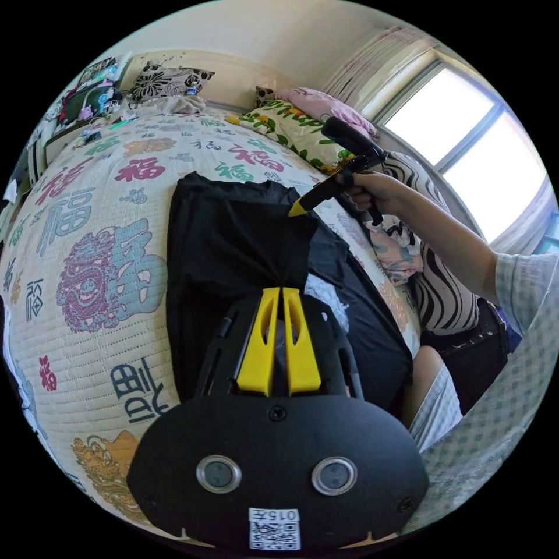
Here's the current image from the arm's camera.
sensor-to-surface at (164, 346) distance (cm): 14.3
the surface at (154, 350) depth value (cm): 13.5
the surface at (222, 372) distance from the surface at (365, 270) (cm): 45.3
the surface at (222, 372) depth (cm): 6.2
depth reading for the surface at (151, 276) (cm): 16.8
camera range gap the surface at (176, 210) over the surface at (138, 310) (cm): 7.3
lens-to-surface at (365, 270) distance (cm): 42.5
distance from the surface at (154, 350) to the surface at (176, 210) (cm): 21.2
